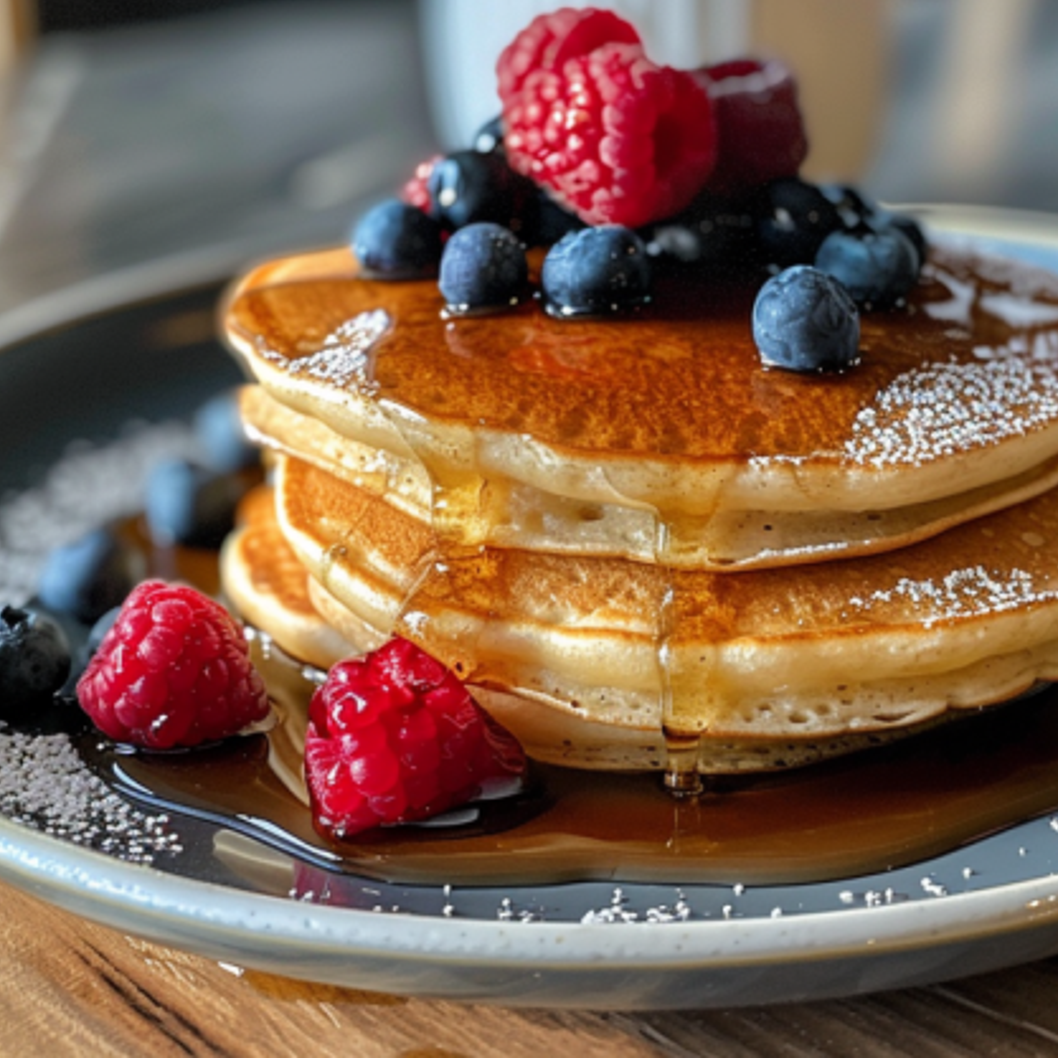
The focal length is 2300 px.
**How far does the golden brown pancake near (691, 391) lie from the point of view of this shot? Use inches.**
Approx. 10.7 in.

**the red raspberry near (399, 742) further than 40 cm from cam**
No.

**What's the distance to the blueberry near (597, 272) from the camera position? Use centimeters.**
Approx. 28.5 cm.

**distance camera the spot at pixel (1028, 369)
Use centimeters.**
Approx. 28.6 cm.

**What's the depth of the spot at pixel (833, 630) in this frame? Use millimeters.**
Approx. 262 mm.

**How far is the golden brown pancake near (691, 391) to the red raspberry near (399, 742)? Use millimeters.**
Approx. 54 mm.

